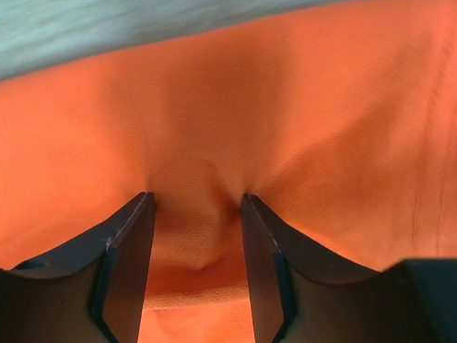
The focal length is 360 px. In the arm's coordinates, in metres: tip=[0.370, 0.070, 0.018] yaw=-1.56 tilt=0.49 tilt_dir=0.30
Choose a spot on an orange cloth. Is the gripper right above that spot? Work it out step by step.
Orange cloth: at (343, 112)
Going straight down, the gripper lands at: (195, 202)
Gap right in the image: about 0.052 m
Gap up in the image: about 0.041 m
Image right, in the arm's axes = (cos(yaw), sin(yaw)) = (cos(-1.56), sin(-1.56)) = (0.011, -1.000)
Image up, in the arm's axes = (-sin(yaw), cos(yaw)) = (1.000, 0.011)
Move = gap right * image right + gap up * image up = 0.052 * (0.011, -1.000) + 0.041 * (1.000, 0.011) = (0.042, -0.052) m
Target = tip + move = (0.370, 0.070) + (0.042, -0.052) = (0.412, 0.018) m
Length of the move = sqrt(0.042^2 + (-0.052)^2) = 0.067 m
Lined up (within 0.02 m)? 0.067 >= 0.02, so no
